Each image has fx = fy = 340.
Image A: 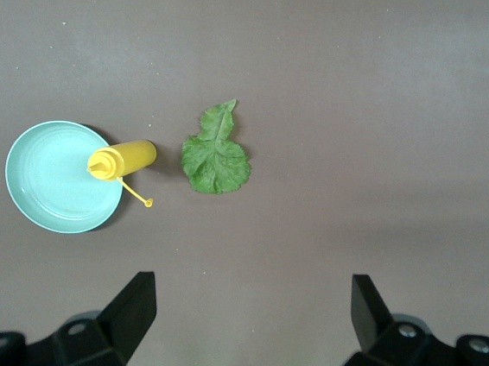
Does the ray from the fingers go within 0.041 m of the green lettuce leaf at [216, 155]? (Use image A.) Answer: No.
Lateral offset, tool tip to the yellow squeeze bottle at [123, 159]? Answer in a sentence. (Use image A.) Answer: Relative to the jaws, the side-to-side position of the yellow squeeze bottle at [123, 159] is 0.20 m left.
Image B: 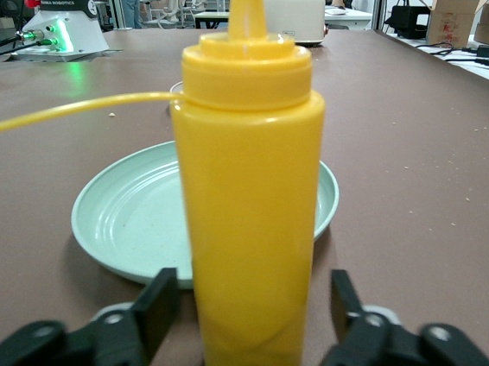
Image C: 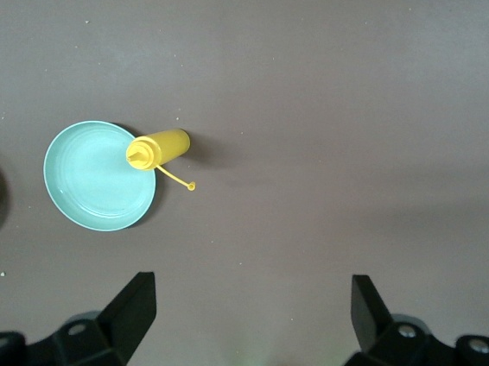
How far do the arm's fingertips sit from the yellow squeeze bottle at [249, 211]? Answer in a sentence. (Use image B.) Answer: The Euclidean distance from the gripper fingertips to the yellow squeeze bottle at [249, 211] is 0.09 m.
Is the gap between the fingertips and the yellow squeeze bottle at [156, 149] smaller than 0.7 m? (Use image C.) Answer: Yes.
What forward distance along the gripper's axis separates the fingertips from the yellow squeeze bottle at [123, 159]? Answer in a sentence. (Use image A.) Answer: The fingertips would come level with the yellow squeeze bottle at [123, 159] after a forward move of 0.30 m.
